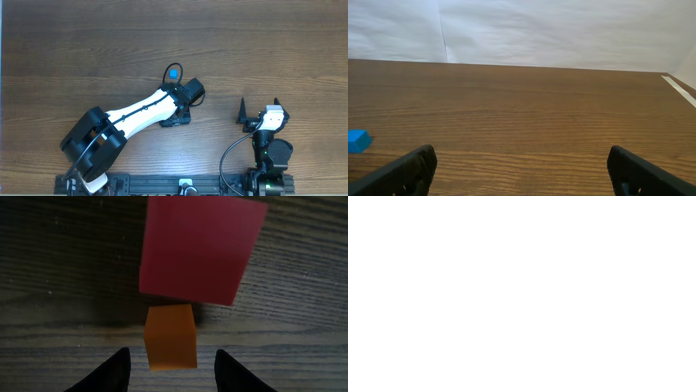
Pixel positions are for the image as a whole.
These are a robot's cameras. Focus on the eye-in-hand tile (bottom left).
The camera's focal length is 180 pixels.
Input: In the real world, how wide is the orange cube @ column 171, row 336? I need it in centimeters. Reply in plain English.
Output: The true width of the orange cube @ column 171, row 336 is 2.6 centimeters.
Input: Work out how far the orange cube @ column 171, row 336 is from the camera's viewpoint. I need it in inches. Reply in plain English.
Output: From the lens, the orange cube @ column 171, row 336 is about 3.3 inches away.
